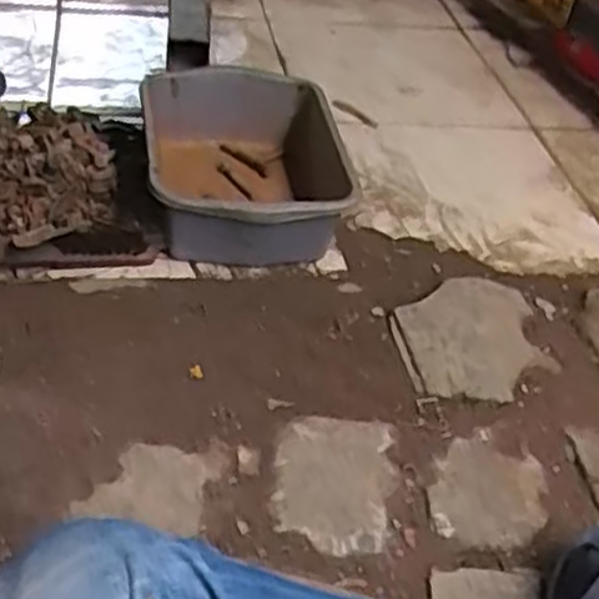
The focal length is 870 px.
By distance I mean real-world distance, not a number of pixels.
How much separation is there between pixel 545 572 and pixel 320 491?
0.218 metres

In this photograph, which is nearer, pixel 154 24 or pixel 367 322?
pixel 367 322

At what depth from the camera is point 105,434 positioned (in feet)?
2.810

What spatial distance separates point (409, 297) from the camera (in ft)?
3.613

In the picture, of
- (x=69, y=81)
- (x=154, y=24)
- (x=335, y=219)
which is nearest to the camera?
(x=335, y=219)

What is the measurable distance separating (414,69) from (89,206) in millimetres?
717

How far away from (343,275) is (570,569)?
47.7 cm

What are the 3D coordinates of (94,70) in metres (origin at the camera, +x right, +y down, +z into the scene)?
(-0.334, -0.373, 1.387)

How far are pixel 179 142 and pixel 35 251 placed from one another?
0.339m

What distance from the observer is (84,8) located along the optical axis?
1.597 meters

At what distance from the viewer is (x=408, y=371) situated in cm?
99.2

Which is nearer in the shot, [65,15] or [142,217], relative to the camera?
[142,217]

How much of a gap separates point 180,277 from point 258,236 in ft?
0.390

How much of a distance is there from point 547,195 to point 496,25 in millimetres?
523

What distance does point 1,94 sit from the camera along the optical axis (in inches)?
48.29

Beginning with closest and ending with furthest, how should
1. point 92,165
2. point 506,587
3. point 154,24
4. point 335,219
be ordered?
point 506,587 < point 335,219 < point 92,165 < point 154,24

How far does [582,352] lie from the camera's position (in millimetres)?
1039

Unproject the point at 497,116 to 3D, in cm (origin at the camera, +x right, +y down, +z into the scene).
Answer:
(32.9, -30.6, 146.3)

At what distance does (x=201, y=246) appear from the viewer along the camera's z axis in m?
1.068

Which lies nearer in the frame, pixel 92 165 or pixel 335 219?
pixel 335 219

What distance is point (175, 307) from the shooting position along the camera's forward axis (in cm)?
103.1

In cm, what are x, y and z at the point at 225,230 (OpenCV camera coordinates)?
(-9.0, -8.4, 104.4)

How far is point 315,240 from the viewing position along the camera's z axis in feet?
3.557
